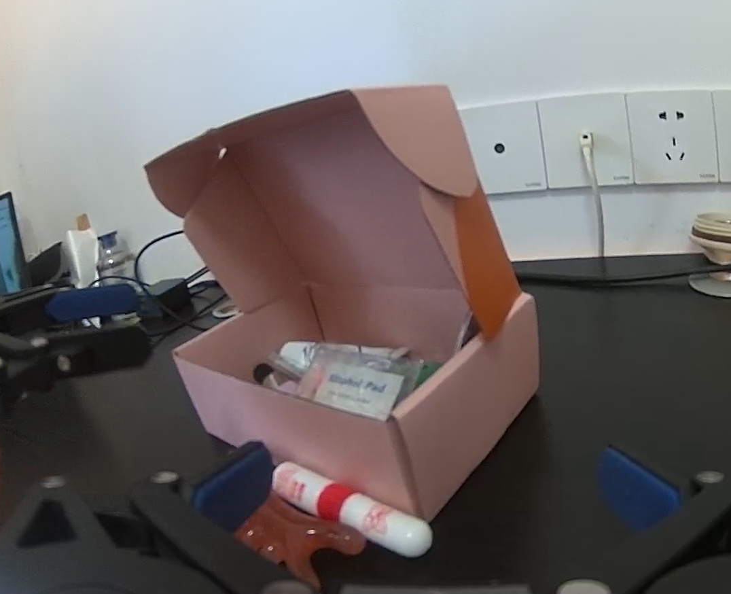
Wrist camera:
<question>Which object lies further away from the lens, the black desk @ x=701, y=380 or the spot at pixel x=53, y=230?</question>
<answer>The spot at pixel x=53, y=230</answer>
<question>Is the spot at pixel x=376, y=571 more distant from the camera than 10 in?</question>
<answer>No</answer>
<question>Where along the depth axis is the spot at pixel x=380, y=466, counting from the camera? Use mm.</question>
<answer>186 mm</answer>
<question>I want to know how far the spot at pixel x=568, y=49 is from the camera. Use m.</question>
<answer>0.407 m</answer>
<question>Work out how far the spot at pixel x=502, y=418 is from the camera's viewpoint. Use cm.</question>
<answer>23.0 cm</answer>
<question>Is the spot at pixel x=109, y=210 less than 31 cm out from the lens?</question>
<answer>No</answer>
